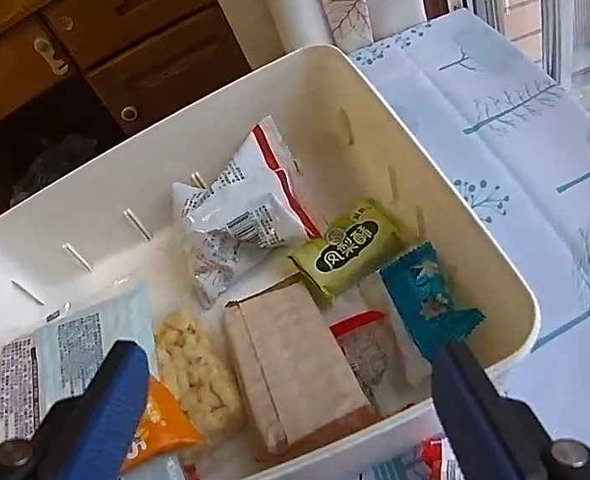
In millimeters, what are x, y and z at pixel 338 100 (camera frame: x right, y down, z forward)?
(31, -98, 354)

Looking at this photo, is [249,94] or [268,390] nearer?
[268,390]

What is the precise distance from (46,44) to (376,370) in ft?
2.83

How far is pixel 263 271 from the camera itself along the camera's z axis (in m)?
0.34

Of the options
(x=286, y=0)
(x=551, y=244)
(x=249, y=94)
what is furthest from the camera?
(x=286, y=0)

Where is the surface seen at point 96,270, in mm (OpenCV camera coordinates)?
(-162, 26, 401)

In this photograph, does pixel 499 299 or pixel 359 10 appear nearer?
pixel 499 299

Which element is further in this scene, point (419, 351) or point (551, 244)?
point (551, 244)

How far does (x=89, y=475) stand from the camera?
80 mm

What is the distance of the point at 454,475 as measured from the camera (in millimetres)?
204

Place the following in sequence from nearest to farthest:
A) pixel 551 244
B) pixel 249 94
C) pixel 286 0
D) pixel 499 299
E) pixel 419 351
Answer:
pixel 499 299 < pixel 419 351 < pixel 551 244 < pixel 249 94 < pixel 286 0

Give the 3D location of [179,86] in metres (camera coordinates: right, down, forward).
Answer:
(-0.228, -0.300, 0.967)

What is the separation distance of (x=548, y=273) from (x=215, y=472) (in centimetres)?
22.4

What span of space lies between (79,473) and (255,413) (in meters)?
0.18

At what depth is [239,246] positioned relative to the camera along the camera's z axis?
324 mm

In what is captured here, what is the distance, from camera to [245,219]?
31.3cm

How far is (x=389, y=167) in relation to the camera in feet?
1.06

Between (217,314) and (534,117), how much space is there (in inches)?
10.51

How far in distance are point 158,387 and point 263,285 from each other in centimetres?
10.3

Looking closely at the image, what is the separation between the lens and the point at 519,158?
0.33 metres

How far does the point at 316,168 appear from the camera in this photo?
1.261ft

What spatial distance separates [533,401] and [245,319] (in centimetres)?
17.2

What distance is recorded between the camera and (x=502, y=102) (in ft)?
1.20
